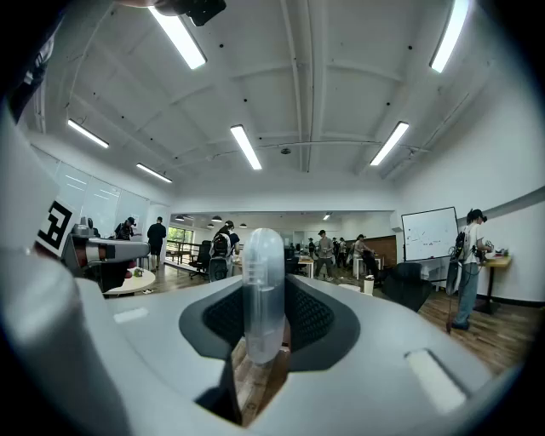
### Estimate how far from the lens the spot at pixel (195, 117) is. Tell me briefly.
About 2.11m.

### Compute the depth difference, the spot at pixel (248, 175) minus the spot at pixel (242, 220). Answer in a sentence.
That's about -2.20m.

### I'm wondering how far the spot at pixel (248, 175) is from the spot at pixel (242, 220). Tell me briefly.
Best guess: 2.78m.

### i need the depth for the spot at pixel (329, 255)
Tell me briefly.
Looks like 3.96m.

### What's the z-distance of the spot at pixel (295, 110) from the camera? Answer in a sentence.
It's 1.96m away.

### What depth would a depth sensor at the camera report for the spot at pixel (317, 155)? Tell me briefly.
About 2.92m.

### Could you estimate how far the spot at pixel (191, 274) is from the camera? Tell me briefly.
About 3.12m.

